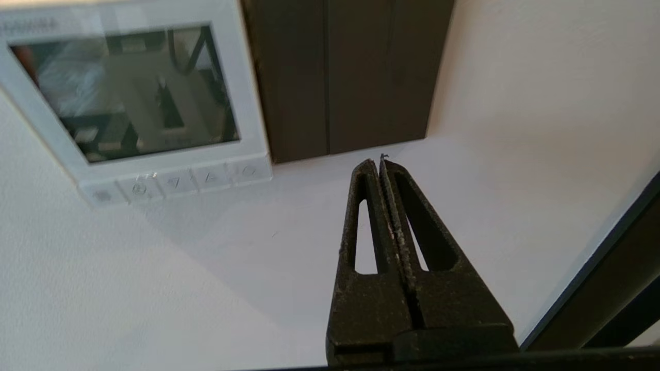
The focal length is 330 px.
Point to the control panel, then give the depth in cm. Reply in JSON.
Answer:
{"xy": [131, 98], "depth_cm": 13.2}

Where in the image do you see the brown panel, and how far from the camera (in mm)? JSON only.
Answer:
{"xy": [340, 71], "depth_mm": 151}

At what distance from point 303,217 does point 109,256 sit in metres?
0.123

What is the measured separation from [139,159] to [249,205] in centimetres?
7.1

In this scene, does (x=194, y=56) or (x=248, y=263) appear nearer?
(x=194, y=56)

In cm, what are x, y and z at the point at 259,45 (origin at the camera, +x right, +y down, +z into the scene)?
(-2.9, -5.6, 13.2)

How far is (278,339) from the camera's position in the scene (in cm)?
31.8

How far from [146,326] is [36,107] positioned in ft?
0.644

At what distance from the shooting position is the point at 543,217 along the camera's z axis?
0.931 feet

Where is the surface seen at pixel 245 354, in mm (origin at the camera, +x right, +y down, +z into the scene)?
(-85, 164, 324)

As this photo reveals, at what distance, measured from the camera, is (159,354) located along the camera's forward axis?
286mm

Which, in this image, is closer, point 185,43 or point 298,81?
point 185,43

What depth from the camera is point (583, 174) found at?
0.832ft

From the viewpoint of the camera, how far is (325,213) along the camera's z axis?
0.225 metres

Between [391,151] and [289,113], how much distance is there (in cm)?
6.8

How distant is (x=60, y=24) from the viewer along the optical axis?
0.359ft

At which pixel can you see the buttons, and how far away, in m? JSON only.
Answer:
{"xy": [175, 181], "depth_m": 0.162}

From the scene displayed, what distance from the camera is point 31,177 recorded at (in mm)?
162

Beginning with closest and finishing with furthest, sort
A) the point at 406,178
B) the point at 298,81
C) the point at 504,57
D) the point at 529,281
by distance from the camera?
the point at 406,178 < the point at 298,81 < the point at 504,57 < the point at 529,281

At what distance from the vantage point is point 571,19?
166 millimetres
